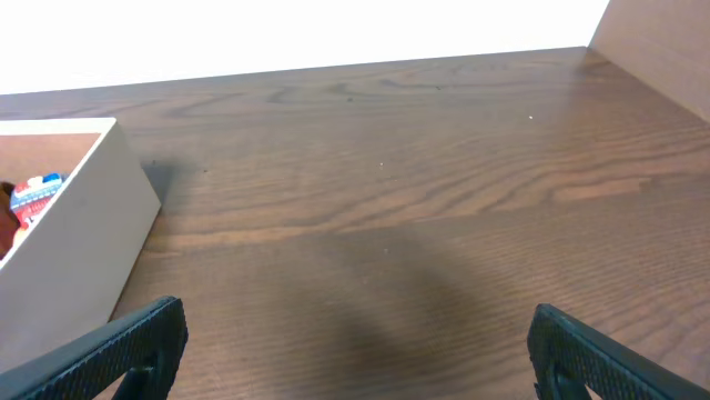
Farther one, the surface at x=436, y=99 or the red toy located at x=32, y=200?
The surface at x=436, y=99
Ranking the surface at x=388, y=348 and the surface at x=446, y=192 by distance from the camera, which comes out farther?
The surface at x=446, y=192
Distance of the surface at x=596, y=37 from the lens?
62.0 cm
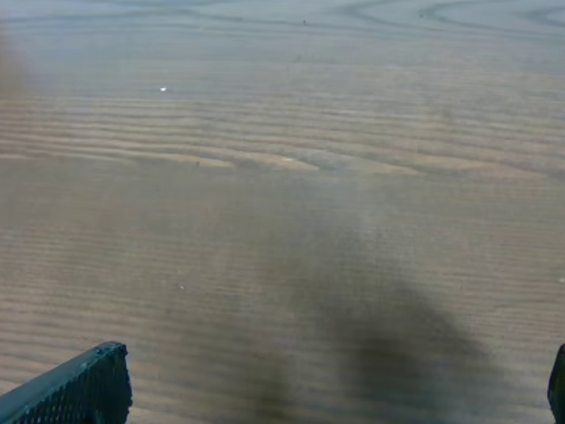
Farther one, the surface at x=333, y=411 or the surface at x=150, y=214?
The surface at x=150, y=214
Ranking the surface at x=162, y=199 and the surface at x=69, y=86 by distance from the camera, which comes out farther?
The surface at x=69, y=86
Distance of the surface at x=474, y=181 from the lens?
29.1 cm
